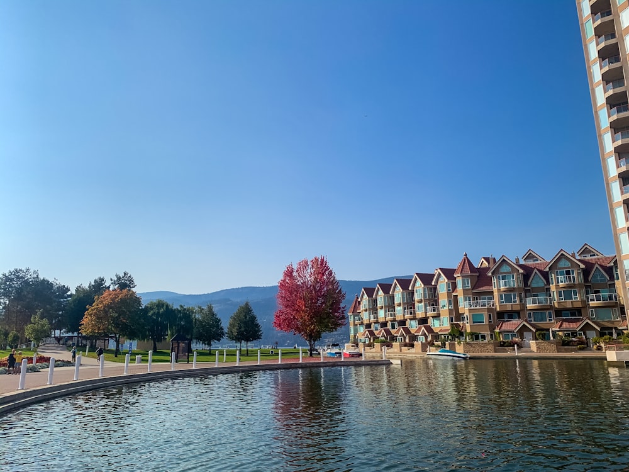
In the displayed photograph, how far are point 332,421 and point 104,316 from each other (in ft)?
182

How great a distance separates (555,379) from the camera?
105 ft

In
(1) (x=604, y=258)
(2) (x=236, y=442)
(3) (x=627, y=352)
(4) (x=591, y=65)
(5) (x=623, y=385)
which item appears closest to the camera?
(2) (x=236, y=442)

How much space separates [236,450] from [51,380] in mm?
19473

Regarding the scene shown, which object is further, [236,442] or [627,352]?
[627,352]

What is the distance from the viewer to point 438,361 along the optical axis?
183 feet

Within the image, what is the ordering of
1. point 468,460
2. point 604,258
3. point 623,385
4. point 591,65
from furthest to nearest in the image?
point 604,258
point 591,65
point 623,385
point 468,460

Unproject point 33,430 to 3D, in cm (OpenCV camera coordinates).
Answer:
(-1080, 745, 1756)

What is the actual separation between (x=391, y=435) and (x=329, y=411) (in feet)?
18.0

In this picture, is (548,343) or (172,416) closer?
(172,416)

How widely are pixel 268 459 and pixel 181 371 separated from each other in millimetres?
27323

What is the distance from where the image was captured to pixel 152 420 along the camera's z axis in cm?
1930

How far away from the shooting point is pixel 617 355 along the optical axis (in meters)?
44.8

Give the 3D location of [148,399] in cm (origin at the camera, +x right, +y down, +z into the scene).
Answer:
(-906, 896, 2502)

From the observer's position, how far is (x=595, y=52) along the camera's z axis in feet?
187

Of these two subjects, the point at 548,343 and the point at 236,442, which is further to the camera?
the point at 548,343

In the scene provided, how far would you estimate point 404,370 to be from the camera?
1676 inches

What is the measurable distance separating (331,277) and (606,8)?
157 feet

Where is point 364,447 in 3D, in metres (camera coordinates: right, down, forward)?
(1.63, 6.91, 14.95)

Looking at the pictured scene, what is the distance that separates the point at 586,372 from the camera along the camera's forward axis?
119ft

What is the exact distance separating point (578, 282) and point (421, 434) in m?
67.5

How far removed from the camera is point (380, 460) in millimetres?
13469

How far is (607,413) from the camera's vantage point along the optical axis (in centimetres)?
1903
